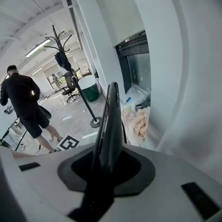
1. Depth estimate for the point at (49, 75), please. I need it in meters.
4.062 m
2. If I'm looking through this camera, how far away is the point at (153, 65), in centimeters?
16.0 cm
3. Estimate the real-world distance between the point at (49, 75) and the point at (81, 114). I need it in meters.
5.239 m
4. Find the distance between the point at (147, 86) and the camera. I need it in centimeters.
73.6 cm
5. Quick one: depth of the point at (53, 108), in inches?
115.7 in
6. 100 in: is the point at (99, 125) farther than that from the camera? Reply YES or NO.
NO
